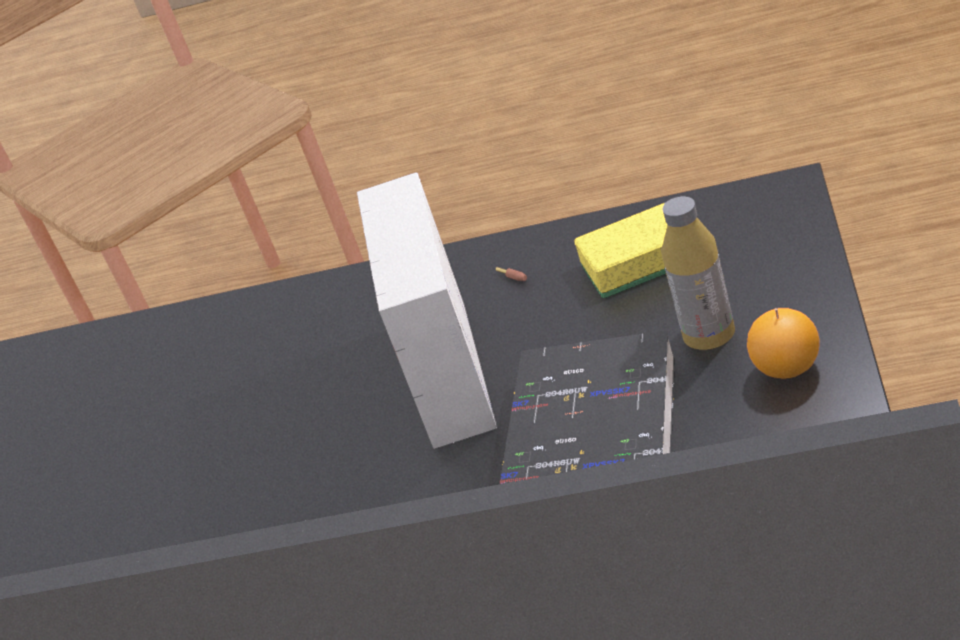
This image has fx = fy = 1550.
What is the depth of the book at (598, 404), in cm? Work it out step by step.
Physical span: about 15.1 cm
Opposite edges: (510, 417), (673, 394)
Span in pixels = sqrt((673 - 510)^2 + (417 - 394)^2) = 165 px
Distance = focal length * physical span / span in pixels = 1550 * 15.1 / 165 = 141.8 cm
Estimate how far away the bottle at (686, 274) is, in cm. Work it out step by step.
Physical span: about 5.0 cm
Opposite edges: (668, 279), (720, 266)
Span in pixels = sqrt((720 - 668)^2 + (279 - 266)^2) = 54 px
Distance = focal length * physical span / span in pixels = 1550 * 5.0 / 54 = 143.5 cm
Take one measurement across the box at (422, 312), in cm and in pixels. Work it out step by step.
Physical span: about 27.2 cm
Opposite edges: (380, 185), (465, 438)
Span in pixels = sqrt((465 - 380)^2 + (438 - 185)^2) = 267 px
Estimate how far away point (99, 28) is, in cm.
433.7
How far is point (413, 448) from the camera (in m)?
1.49
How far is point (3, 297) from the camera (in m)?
3.27
